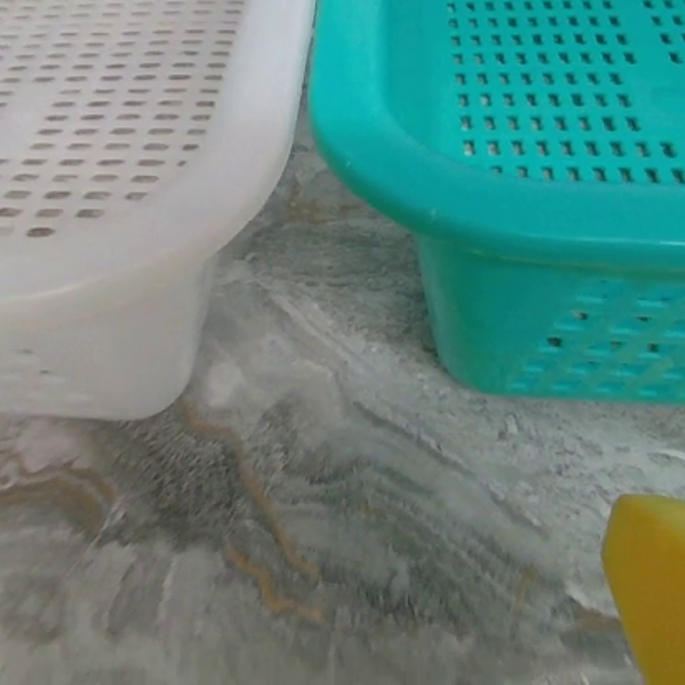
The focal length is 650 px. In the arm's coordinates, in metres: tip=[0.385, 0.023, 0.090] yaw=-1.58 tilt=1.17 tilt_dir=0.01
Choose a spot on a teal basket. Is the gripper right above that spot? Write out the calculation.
Teal basket: at (554, 70)
Going straight down, the gripper lands at: (298, 654)
Offset right in the picture ≈ 0.114 m
Offset up in the picture ≈ 0.216 m
Picture right, in the arm's axes = (cos(yaw), sin(yaw)) = (cos(-1.58), sin(-1.58)) = (-0.009, -1.000)
Picture up, in the arm's axes = (-sin(yaw), cos(yaw)) = (1.000, -0.009)
Move = offset right × picture right + offset up × picture up = 0.114 × (-0.009, -1.000) + 0.216 × (1.000, -0.009) = (0.215, -0.116) m
New position = tip + move = (0.385, 0.023) + (0.215, -0.116) = (0.600, -0.093) m
Length of the move = √(0.215² + (-0.116)²) = 0.244 m
Lined up (within 0.02 m)? 0.244 ≥ 0.02, so no
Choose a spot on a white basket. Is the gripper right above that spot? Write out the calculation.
White basket: at (17, 100)
Going straight down, the gripper lands at: (298, 654)
Offset right in the picture ≈ -0.122 m
Offset up in the picture ≈ 0.221 m
Picture right, in the arm's axes = (cos(yaw), sin(yaw)) = (cos(-1.58), sin(-1.58)) = (-0.009, -1.000)
Picture up, in the arm's axes = (-sin(yaw), cos(yaw)) = (1.000, -0.009)
Move = offset right × picture right + offset up × picture up = -0.122 × (-0.009, -1.000) + 0.221 × (1.000, -0.009) = (0.222, 0.120) m
New position = tip + move = (0.385, 0.023) + (0.222, 0.120) = (0.607, 0.143) m
Length of the move = √(0.222² + 0.120²) = 0.252 m
Lined up (within 0.02 m)? 0.252 ≥ 0.02, so no
